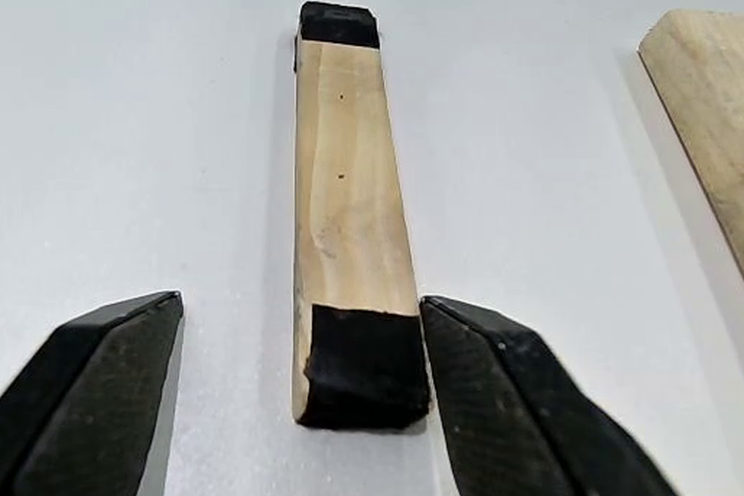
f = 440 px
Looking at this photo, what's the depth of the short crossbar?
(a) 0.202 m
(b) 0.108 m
b
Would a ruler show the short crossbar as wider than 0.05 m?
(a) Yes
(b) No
b
